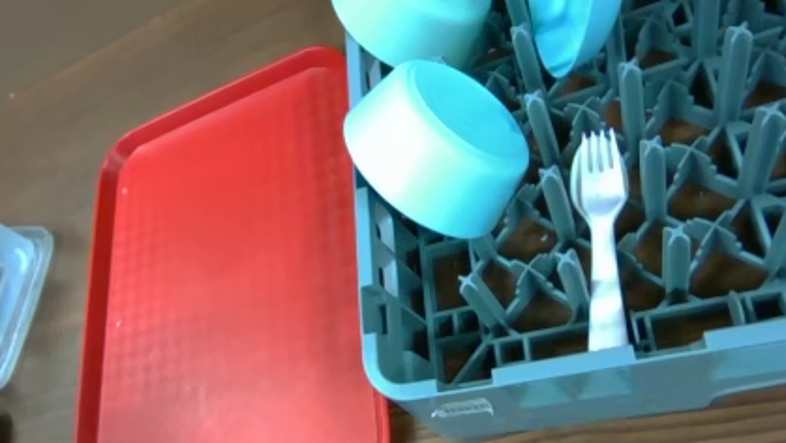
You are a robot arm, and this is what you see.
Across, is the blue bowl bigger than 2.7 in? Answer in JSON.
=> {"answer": true}
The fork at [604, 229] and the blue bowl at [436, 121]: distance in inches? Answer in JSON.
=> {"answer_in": 4.7}
